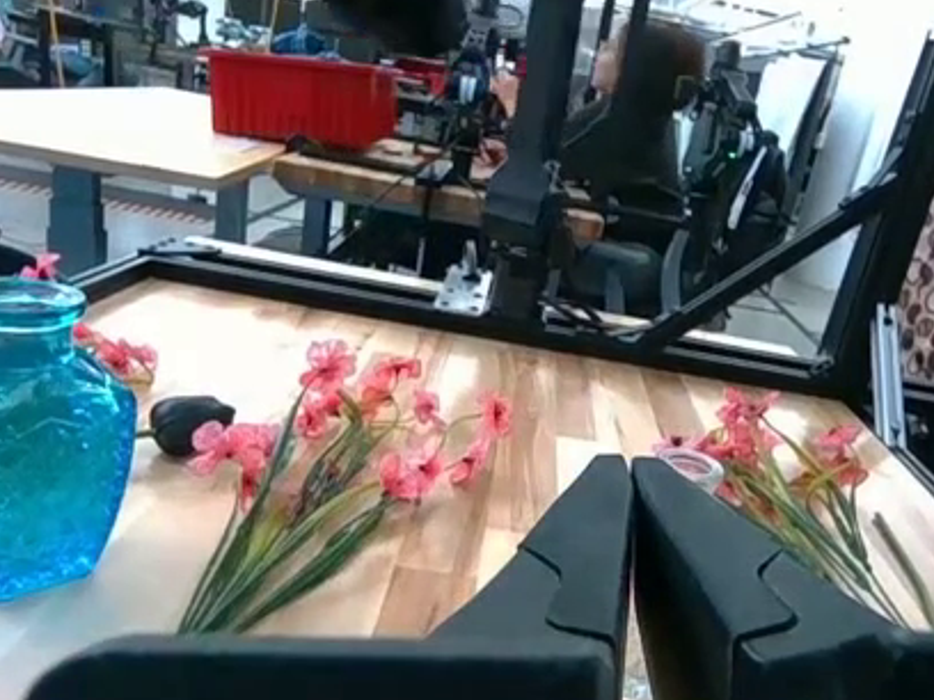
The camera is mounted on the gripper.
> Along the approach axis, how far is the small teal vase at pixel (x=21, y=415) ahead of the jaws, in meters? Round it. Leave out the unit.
0.17
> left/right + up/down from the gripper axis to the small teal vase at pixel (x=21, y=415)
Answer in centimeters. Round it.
23 to the left / 6 down
